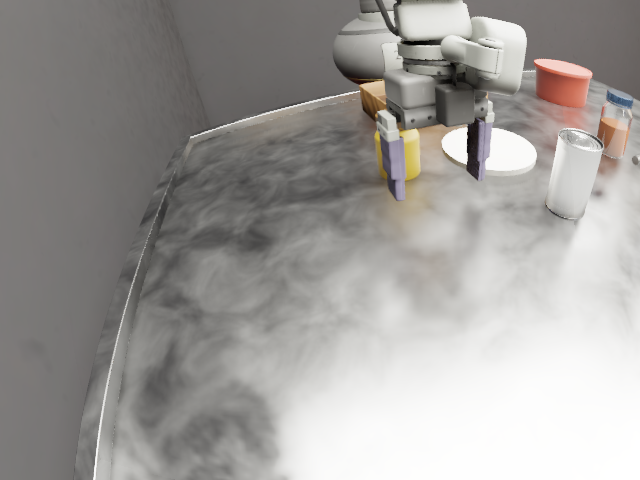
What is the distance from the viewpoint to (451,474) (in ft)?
0.54

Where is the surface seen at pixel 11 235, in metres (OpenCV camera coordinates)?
(-0.406, -0.006, 0.290)

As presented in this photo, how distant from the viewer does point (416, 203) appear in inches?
15.19

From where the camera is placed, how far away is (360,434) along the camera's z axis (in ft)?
0.66

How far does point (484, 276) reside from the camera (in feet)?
0.93

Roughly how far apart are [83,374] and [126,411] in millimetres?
215

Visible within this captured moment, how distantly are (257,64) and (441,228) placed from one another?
151.5 cm

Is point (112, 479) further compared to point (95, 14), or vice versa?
point (95, 14)

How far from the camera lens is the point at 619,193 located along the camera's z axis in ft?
1.05

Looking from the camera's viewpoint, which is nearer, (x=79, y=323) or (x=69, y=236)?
(x=79, y=323)

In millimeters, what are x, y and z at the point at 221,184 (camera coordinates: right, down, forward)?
(-167, -94, 527)

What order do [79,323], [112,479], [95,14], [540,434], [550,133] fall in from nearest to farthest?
1. [540,434]
2. [112,479]
3. [79,323]
4. [550,133]
5. [95,14]

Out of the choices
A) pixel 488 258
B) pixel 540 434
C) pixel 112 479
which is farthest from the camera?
pixel 488 258

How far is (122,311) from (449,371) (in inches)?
13.14

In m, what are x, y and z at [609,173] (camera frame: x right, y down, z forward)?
(0.451, -0.104, 0.355)

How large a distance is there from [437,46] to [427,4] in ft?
0.13

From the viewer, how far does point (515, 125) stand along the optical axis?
0.51 metres

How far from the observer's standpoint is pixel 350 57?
774 mm

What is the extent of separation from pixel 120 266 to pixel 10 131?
33.9 cm

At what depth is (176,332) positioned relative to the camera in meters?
0.30

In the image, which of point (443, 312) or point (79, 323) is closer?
point (443, 312)

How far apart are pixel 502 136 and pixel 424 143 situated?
0.14 meters

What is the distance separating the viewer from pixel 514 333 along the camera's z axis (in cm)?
23.1
